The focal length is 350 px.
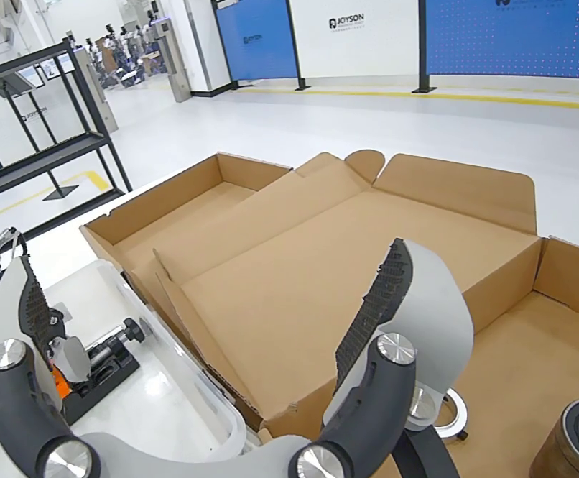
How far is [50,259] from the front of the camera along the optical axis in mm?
599

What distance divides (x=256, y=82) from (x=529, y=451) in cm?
457.4

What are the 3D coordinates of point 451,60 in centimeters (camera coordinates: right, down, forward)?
(116.9, -129.0, 274.6)

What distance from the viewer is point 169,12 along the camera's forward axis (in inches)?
159.50

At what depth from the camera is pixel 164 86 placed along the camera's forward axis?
4839 mm

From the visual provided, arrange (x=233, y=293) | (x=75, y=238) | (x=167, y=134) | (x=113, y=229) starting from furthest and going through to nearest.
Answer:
1. (x=167, y=134)
2. (x=75, y=238)
3. (x=113, y=229)
4. (x=233, y=293)

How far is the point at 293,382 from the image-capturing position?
0.894ft

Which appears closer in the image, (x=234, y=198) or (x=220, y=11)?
(x=234, y=198)

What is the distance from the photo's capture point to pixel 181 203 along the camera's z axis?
66.7cm

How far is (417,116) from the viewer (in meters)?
2.53

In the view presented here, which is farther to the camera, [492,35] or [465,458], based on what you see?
[492,35]

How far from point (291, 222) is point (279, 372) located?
22.8cm

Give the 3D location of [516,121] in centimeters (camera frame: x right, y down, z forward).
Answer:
(127.3, -65.8, 219.5)

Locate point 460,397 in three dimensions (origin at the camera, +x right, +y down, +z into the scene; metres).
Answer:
(0.134, 0.128, 0.304)

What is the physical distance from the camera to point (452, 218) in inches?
16.41

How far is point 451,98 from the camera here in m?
2.68

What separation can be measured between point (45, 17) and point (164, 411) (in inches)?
239.13

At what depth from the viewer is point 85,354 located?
33.3cm

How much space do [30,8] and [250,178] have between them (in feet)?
18.55

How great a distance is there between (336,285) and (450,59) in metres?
2.96

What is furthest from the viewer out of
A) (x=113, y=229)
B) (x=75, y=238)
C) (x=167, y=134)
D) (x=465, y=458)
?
(x=167, y=134)

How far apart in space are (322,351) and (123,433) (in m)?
0.21

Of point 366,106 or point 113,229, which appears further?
point 366,106
